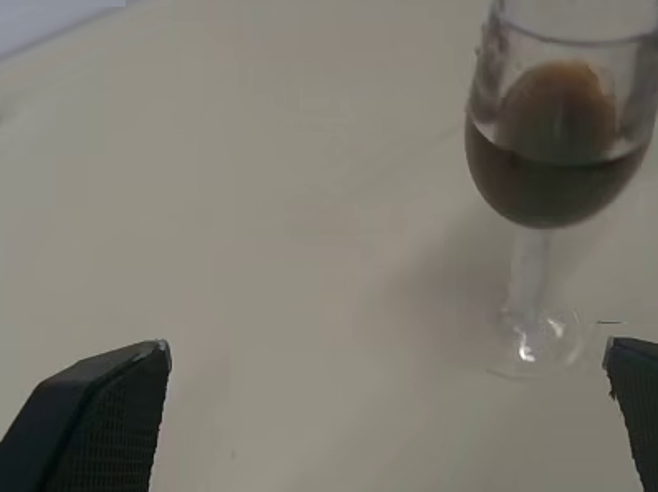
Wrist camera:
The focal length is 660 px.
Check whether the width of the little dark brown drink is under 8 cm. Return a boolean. true
